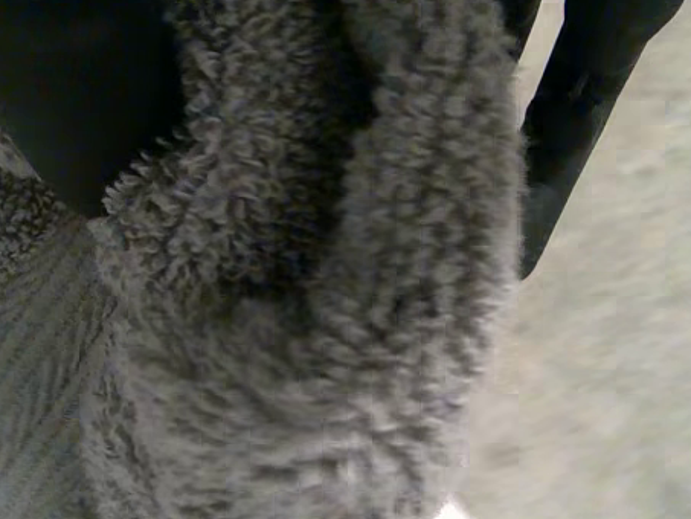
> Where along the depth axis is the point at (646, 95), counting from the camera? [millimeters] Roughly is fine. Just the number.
596
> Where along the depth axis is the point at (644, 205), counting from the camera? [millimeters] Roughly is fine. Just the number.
582
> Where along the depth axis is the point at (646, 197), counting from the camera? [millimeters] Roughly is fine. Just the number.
582
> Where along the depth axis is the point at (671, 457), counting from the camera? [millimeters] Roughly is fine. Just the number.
544
